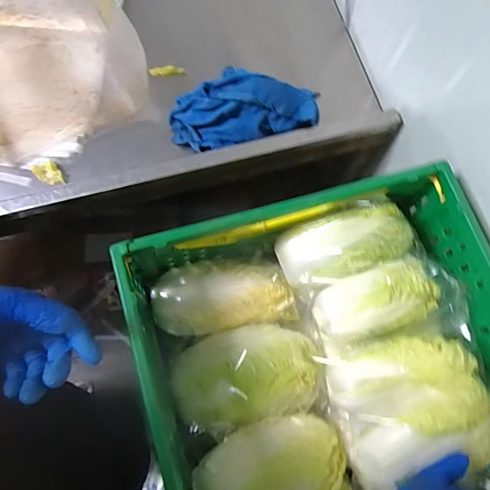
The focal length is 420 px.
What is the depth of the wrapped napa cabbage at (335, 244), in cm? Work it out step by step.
Opposite edges: (281, 267), (407, 220)
Real span ≈ 16.4 cm
Span in pixels = √((407 - 281)² + (267 - 220)²) = 134 px
Depth = focal length × real span / span in pixels = 420 × 16.4 / 134 = 51.4 cm
